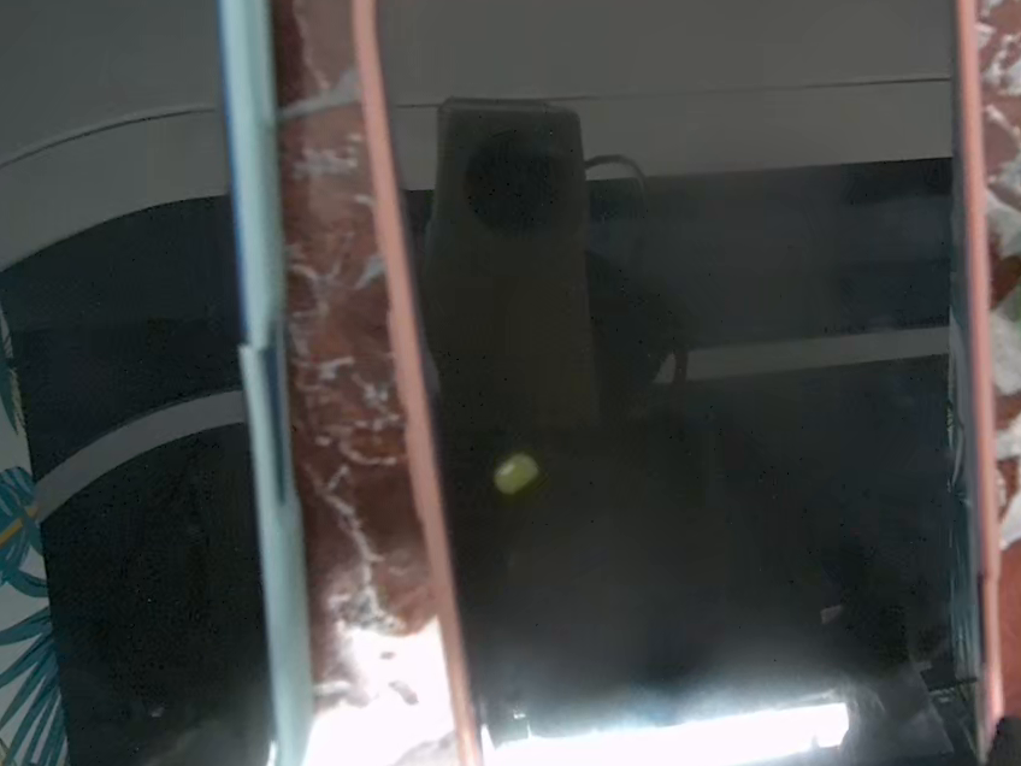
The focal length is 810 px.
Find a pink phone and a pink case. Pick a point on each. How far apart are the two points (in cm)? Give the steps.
Pink phone: pixel (668, 87), depth ≈ 10.0 cm
Pink case: pixel (405, 288), depth ≈ 9.8 cm
Gap in the image plane ≈ 4.0 cm
Depth gap = 10.0 - 9.8 = 0.2 cm
Total distance = sqrt(gap in the image plane^2 + depth gap^2) = sqrt(4.0^2 + 0.2^2) = 4.0 cm
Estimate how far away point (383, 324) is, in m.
0.106
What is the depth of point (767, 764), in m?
0.111
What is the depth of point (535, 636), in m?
0.105
